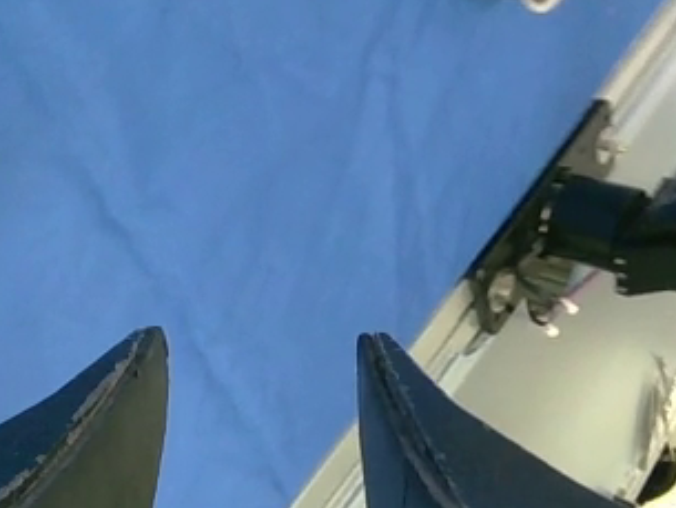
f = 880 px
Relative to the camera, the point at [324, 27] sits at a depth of 39.9cm.
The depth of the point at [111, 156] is 32.5cm.
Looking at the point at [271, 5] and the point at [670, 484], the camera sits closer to the point at [271, 5].
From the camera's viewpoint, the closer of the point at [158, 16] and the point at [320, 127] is the point at [158, 16].
